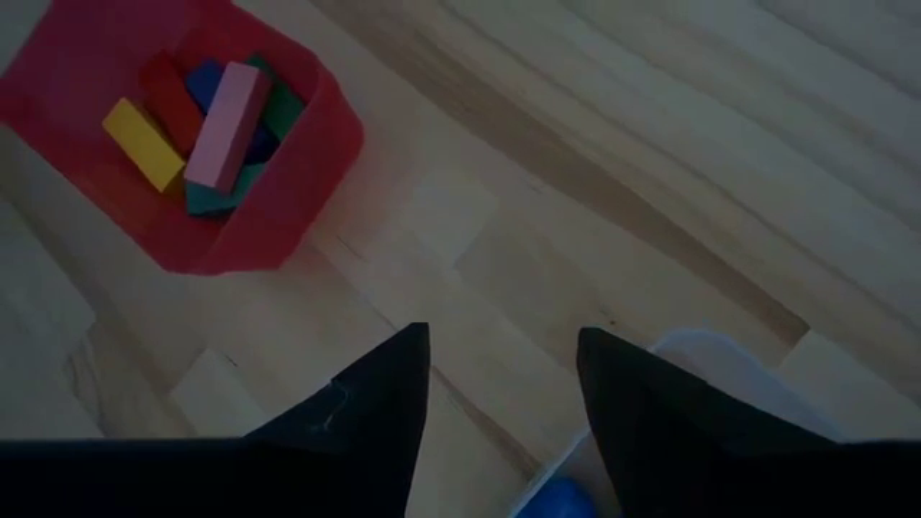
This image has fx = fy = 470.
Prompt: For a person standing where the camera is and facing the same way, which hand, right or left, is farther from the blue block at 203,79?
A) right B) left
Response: A)

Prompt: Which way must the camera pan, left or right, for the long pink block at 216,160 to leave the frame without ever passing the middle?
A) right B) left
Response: A)

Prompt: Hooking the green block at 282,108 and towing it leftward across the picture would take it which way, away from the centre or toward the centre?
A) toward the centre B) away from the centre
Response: B)

